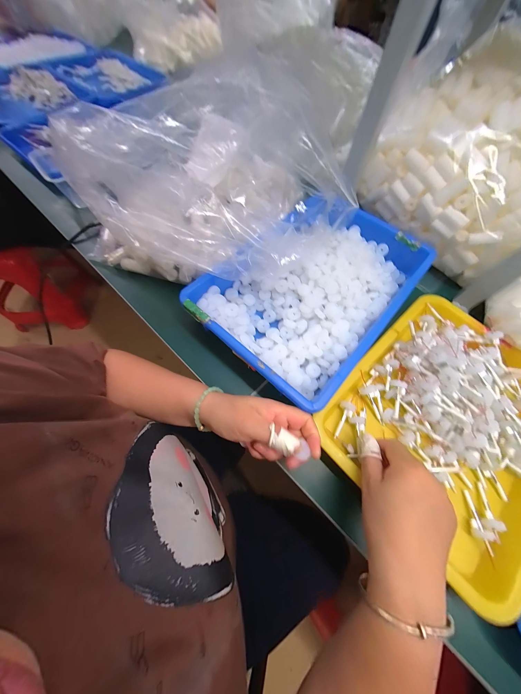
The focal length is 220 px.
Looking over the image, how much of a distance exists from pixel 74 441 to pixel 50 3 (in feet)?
4.933

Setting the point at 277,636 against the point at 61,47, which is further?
the point at 61,47

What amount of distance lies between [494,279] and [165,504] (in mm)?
575

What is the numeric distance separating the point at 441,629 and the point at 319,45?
88.8 centimetres

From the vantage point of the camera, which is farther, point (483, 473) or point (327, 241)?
point (327, 241)

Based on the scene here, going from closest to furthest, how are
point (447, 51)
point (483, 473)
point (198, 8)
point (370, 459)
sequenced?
point (370, 459) → point (483, 473) → point (447, 51) → point (198, 8)

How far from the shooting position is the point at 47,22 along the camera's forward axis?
2.651 ft

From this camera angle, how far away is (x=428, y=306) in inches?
14.84

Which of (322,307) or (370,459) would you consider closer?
(370,459)

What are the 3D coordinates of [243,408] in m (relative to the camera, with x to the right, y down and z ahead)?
(-0.019, 0.068, 0.246)

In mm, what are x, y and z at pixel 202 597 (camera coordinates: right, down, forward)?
(-53, 230, 204)

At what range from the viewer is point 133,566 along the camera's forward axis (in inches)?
7.64

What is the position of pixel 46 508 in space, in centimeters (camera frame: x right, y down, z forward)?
(-15.7, 11.8, 16.3)

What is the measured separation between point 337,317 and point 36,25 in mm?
1529

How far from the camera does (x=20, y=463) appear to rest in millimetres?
161

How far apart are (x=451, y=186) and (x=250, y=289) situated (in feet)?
1.181

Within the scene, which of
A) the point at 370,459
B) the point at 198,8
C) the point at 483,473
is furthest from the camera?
the point at 198,8

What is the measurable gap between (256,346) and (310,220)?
234mm

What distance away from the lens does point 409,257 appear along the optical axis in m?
0.402

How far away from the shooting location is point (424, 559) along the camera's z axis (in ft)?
0.565

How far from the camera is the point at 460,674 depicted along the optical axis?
1.131ft

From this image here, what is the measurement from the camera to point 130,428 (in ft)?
0.818

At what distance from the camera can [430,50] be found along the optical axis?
46.7 centimetres
